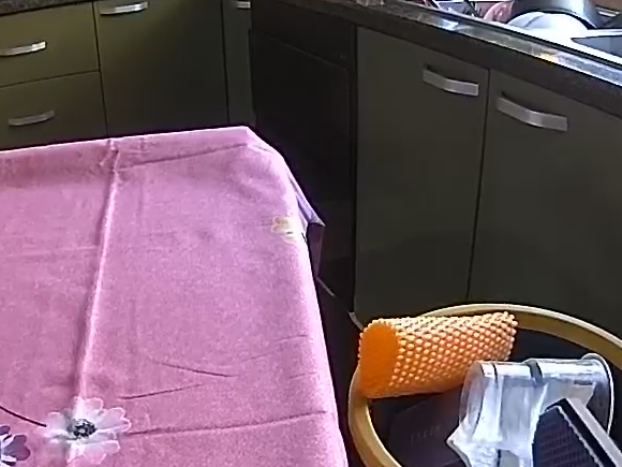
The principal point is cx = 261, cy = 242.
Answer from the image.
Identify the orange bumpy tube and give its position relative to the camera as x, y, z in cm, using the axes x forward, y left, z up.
(43.9, -12.5, -8.4)
